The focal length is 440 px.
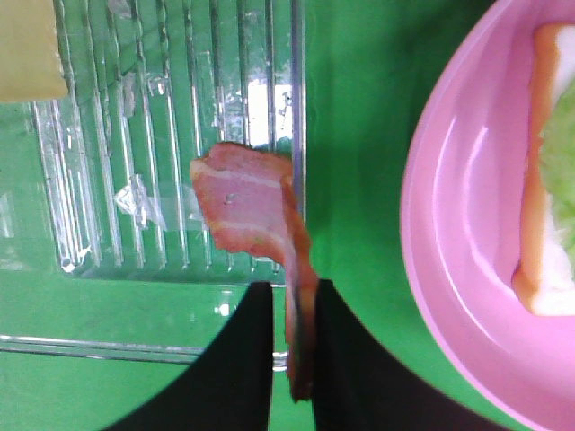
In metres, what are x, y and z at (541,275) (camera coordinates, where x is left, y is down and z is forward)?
(-0.097, 0.030, 0.171)

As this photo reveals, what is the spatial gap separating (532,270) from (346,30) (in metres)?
0.118

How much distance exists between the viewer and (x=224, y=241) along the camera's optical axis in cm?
20.1

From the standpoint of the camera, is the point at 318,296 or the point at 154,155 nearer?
the point at 318,296

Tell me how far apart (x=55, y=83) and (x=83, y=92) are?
0.036 ft

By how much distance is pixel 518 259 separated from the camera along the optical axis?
186 mm

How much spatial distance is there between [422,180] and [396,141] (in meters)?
0.026

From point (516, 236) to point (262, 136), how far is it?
113 mm

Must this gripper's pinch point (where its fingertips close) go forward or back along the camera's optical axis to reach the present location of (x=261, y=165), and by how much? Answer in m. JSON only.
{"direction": "forward", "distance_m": 0.067}

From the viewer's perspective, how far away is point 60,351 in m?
0.179

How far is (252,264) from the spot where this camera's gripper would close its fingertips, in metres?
0.089

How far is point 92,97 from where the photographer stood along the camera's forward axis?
19.6 centimetres

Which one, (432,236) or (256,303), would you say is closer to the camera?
(256,303)

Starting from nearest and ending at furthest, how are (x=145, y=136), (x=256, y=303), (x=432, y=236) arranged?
1. (x=256, y=303)
2. (x=432, y=236)
3. (x=145, y=136)

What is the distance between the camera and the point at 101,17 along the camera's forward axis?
18.6 centimetres

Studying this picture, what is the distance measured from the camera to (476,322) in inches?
7.53

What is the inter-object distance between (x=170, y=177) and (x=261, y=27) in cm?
7.7

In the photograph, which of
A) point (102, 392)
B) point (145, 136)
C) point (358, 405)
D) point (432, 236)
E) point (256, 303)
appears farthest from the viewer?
point (102, 392)

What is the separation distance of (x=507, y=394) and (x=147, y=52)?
0.205 meters

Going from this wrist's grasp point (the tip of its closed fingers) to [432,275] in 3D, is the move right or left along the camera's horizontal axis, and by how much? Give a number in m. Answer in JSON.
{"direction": "right", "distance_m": 0.059}

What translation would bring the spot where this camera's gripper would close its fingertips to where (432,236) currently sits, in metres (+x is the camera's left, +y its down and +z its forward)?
(-0.058, -0.016, 0.055)

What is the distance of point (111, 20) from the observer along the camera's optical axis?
0.186 meters

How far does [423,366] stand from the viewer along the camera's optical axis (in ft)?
0.698

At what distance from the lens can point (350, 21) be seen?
0.173 m

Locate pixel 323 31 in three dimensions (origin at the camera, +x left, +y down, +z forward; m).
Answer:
(-0.015, -0.065, 0.175)

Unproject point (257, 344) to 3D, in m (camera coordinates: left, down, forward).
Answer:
(0.005, 0.029, 0.085)

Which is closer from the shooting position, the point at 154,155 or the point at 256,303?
the point at 256,303
